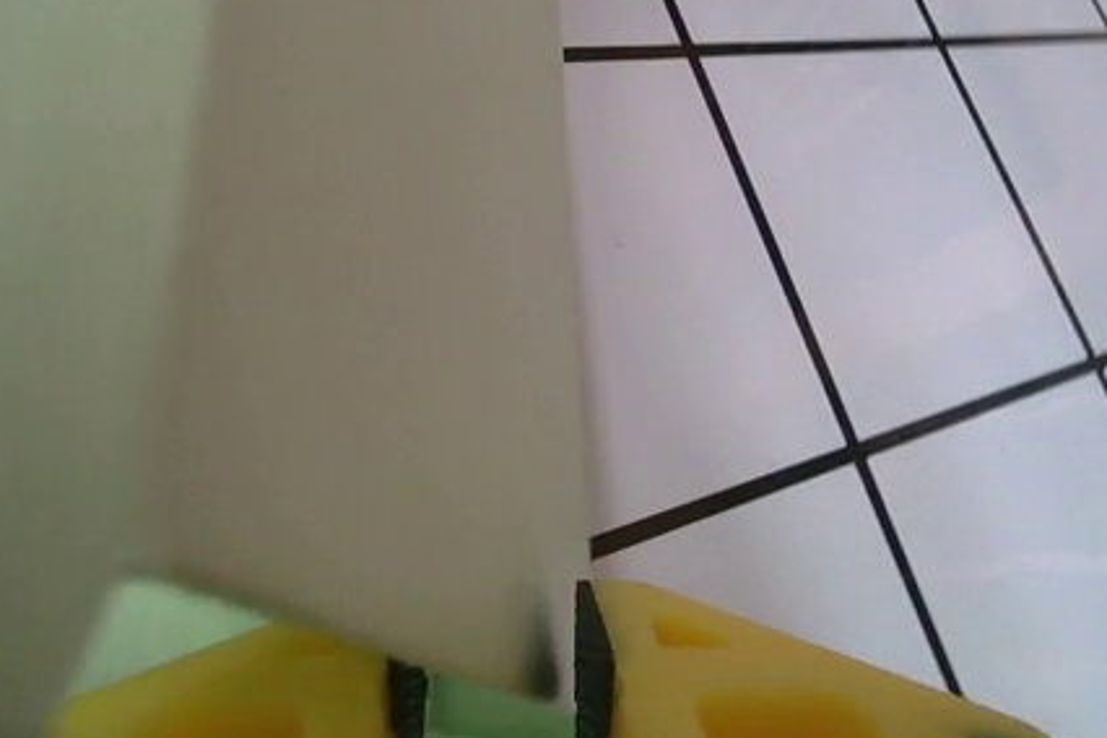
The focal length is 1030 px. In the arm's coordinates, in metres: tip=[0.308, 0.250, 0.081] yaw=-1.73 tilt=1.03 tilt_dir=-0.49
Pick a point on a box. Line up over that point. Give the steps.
Box: pixel (40, 100)
Going straight down, the gripper lands at: (269, 704)
Offset right in the picture ≈ -0.047 m
Offset up in the picture ≈ 0.067 m
Picture right, in the arm's axes = (cos(yaw), sin(yaw)) = (cos(-1.73), sin(-1.73)) = (-0.159, -0.987)
Picture up, in the arm's axes = (-sin(yaw), cos(yaw)) = (0.987, -0.159)
Move = offset right · picture right + offset up · picture up = -0.047 · (-0.159, -0.987) + 0.067 · (0.987, -0.159) = (0.074, 0.036) m
Goal = tip + move = (0.308, 0.250) + (0.074, 0.036) = (0.382, 0.286) m
Distance to move = √(0.074² + 0.036²) = 0.082 m
Lined up to begin with (within 0.02 m)? 0.082 ≥ 0.02, so no
